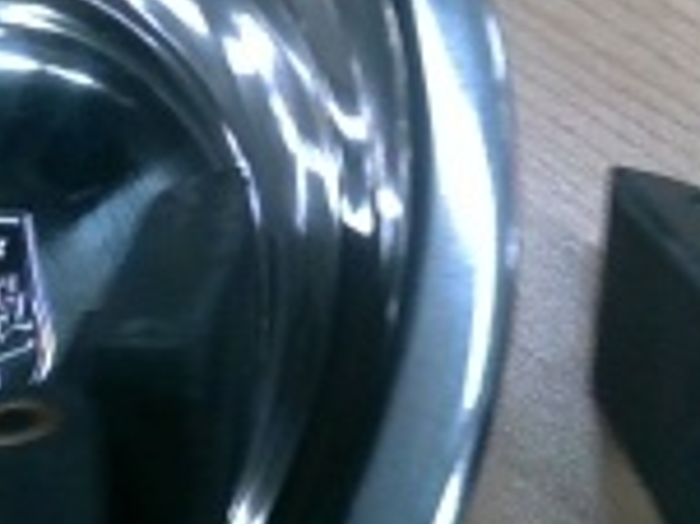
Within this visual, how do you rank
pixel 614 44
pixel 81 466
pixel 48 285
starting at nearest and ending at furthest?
pixel 81 466 < pixel 48 285 < pixel 614 44

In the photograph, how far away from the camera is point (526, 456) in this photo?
109mm

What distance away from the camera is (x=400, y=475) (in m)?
0.067

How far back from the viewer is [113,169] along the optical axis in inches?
4.11

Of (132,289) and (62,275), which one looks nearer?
(132,289)

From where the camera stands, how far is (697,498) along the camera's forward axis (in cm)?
7.7

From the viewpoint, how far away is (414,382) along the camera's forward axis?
69 millimetres

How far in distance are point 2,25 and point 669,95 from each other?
7.7 centimetres

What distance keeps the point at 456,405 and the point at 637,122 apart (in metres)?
0.065

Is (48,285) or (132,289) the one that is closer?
(132,289)

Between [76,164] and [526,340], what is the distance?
5.3 cm

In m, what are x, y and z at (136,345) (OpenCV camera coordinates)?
(-0.014, 0.005, 0.067)

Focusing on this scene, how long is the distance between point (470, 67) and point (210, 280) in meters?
0.025

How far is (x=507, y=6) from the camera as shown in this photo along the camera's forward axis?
0.127m

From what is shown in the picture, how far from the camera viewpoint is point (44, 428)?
0.066 meters

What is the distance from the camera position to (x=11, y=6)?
10.6 cm

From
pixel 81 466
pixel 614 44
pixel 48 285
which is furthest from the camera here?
pixel 614 44

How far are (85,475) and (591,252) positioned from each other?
71mm

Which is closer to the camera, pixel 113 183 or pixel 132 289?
pixel 132 289

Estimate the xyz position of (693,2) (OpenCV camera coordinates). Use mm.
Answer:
(43, -32, 124)

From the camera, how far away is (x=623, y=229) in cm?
8.7

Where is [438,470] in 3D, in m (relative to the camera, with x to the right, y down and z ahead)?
(0.006, 0.013, 0.066)
